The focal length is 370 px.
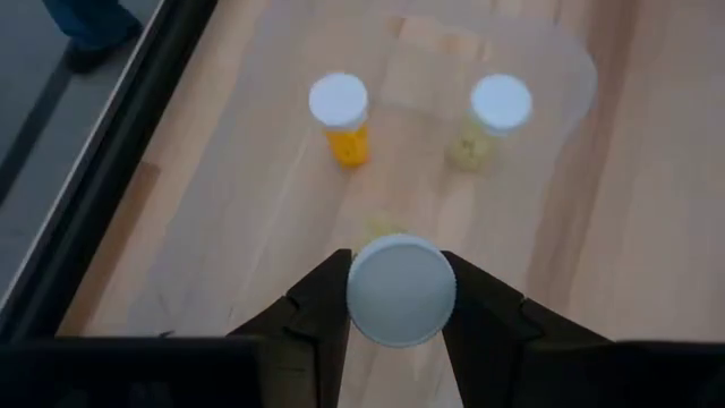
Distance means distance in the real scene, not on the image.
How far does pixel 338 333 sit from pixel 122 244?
0.216m

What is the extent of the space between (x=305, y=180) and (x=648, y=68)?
0.818ft

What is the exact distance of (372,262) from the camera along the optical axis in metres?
0.091

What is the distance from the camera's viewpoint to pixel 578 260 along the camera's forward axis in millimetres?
226

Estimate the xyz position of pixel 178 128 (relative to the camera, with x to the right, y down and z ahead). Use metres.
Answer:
(-0.130, -0.055, 0.255)

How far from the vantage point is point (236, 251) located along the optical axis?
0.762 feet

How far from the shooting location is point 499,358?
0.067 m

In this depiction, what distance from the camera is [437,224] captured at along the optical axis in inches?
9.11

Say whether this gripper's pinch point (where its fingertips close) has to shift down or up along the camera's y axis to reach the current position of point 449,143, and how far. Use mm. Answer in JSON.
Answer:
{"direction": "up", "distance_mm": 61}

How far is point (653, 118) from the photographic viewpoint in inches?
9.66

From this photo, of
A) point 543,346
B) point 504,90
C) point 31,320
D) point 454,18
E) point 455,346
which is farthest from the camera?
point 454,18

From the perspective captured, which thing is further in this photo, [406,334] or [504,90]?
[504,90]

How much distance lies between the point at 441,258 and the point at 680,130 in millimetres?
254

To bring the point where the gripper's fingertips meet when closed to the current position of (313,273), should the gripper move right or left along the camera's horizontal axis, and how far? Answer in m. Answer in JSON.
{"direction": "left", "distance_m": 0.023}

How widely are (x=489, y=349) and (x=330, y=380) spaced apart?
0.032 metres

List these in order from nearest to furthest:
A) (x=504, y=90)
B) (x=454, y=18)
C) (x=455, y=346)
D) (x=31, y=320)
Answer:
1. (x=455, y=346)
2. (x=504, y=90)
3. (x=31, y=320)
4. (x=454, y=18)

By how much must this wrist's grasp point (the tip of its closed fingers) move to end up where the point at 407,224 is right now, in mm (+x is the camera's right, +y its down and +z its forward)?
(16, -8, 122)

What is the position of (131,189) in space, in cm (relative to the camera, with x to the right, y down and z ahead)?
(-15.7, -1.2, 24.5)

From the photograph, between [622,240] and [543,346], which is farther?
[622,240]

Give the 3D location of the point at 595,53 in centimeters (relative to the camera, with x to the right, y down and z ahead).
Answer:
(16.0, -10.7, 25.3)

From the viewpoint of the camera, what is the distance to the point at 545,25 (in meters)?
0.258

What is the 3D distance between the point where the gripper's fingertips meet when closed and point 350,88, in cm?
10.3

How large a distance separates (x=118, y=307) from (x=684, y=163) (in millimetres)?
375

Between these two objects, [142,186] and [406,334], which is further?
[142,186]

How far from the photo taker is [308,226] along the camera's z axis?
235 mm

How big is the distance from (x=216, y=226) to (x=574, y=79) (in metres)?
0.260

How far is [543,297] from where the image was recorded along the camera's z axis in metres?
0.221
